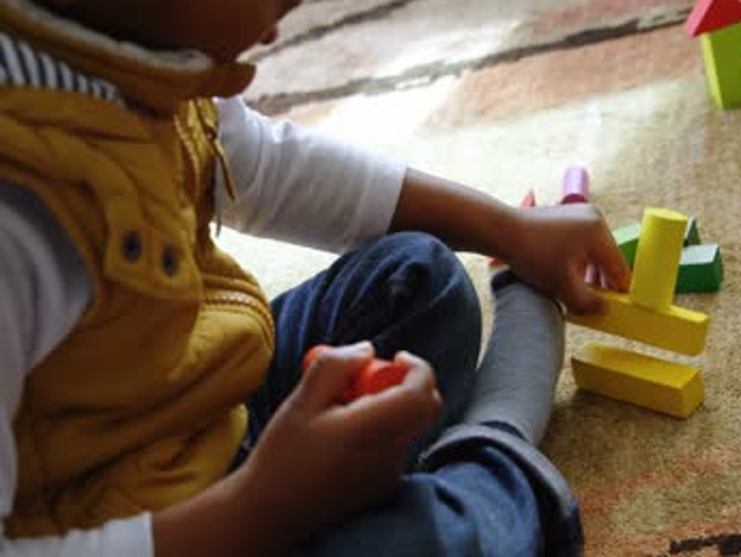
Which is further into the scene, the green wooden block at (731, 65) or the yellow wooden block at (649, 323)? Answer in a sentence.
Measured from the camera, the farther of the green wooden block at (731, 65) and the yellow wooden block at (649, 323) is the green wooden block.
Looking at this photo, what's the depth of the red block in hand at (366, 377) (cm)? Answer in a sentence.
In camera coordinates, the red block in hand at (366, 377) has a depth of 75.3 centimeters.
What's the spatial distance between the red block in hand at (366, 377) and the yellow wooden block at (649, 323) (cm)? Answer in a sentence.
The distance of the red block in hand at (366, 377) from the yellow wooden block at (649, 323) is about 20.8 centimeters.
